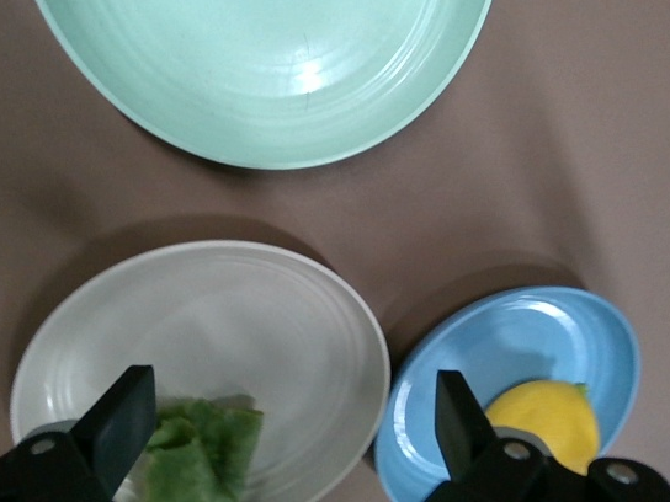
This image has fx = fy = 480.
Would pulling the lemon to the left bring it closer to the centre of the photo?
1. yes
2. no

1. yes

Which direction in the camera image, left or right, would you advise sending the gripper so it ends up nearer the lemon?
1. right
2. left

1. right

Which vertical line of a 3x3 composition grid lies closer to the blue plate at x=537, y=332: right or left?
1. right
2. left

1. right

